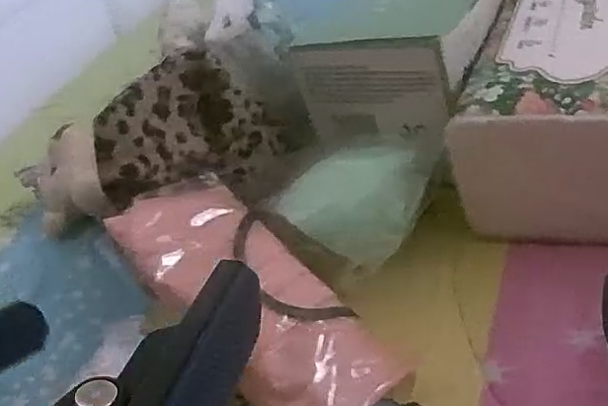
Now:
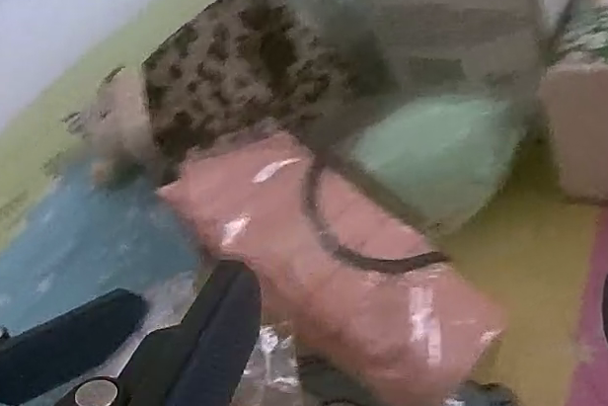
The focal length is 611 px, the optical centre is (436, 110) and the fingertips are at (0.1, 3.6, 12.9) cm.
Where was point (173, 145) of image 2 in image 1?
[120, 194]
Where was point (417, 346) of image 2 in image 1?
[317, 386]
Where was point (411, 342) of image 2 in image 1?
[313, 383]
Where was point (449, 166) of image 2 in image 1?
[366, 214]
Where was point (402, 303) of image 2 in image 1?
[308, 347]
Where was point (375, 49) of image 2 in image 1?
[300, 108]
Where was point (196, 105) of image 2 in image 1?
[142, 158]
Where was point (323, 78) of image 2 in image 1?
[254, 135]
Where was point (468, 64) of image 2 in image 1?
[381, 119]
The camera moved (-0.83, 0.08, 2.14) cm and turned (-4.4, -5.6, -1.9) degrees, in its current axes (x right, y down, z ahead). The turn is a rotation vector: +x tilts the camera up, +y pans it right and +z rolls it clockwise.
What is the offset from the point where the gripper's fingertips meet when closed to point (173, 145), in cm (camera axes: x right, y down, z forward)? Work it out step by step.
Same point in image 1: (120, 194)
Lens distortion: too large to triangulate
Depth by eye ≈ 17.2 cm
Right of the camera ≈ -7.9 cm
Down from the camera ≈ 1.1 cm
From the fingertips = (right, down, depth) − fingertips = (-7.9, 1.1, 17.2) − (0.1, 3.6, 12.9) = (-8.0, -2.5, 4.3) cm
Between the fingers? no
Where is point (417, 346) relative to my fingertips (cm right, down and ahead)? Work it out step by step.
Same point in image 1: (317, 386)
Lens distortion: too large to triangulate
Depth by eye ≈ 13.3 cm
Right of the camera ≈ -0.4 cm
Down from the camera ≈ 5.4 cm
From the fingertips = (right, down, depth) − fingertips = (-0.4, 5.4, 13.3) − (0.1, 3.6, 12.9) = (-0.5, 1.8, 0.4) cm
Between the fingers? no
